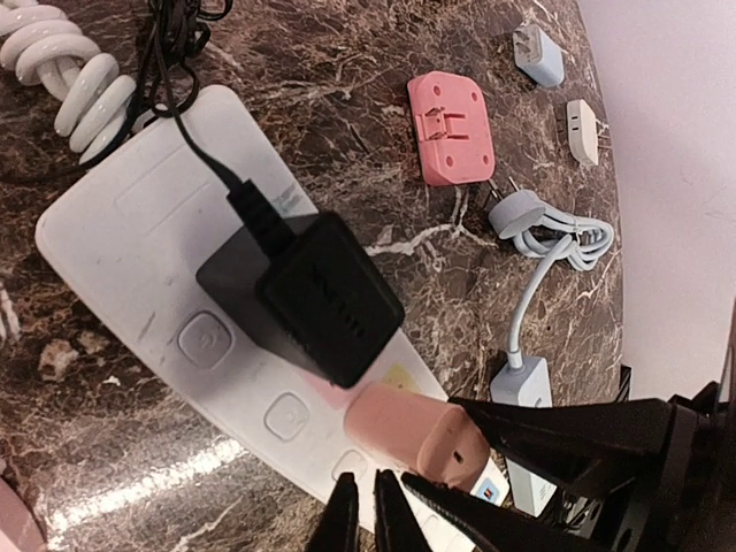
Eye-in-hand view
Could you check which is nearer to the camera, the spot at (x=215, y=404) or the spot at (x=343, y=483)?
The closer one is the spot at (x=343, y=483).
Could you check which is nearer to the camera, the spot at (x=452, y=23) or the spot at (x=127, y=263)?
The closer one is the spot at (x=127, y=263).
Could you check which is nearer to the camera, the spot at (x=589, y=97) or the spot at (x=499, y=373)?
The closer one is the spot at (x=499, y=373).
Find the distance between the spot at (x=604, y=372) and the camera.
That's 45.5cm.
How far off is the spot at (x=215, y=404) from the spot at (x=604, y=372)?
About 51.7cm.
